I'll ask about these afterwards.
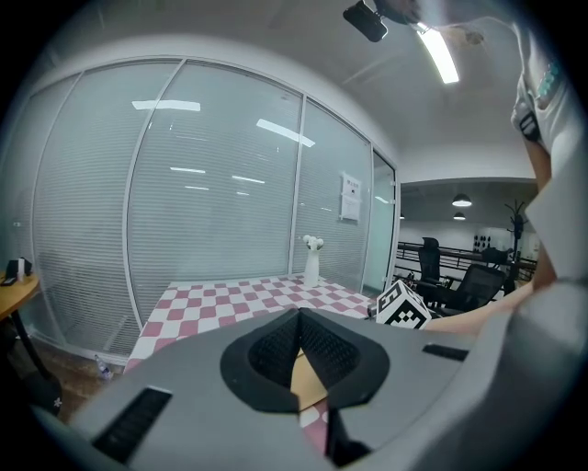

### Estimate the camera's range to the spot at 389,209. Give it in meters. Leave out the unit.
1.99

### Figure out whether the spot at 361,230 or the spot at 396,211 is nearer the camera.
spot at 361,230

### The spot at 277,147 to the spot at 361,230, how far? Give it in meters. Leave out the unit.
1.21

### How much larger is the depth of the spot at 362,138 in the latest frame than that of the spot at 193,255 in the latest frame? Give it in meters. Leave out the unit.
0.72

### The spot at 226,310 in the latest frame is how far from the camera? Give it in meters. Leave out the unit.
0.50

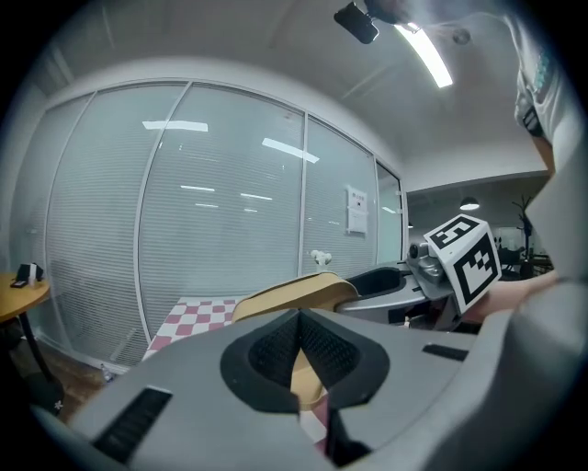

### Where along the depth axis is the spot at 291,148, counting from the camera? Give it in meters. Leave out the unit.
1.03

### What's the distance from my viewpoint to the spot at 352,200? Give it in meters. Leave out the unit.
1.34

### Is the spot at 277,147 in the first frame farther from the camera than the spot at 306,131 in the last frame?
No.

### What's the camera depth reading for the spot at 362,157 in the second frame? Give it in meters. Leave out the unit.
1.47

